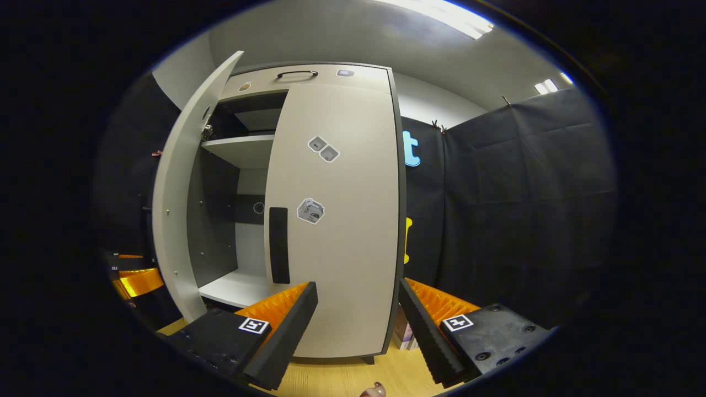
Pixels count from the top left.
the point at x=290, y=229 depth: 282 millimetres.
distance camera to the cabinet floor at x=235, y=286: 371 millimetres.
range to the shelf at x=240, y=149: 372 millimetres.
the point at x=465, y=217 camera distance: 908 millimetres.
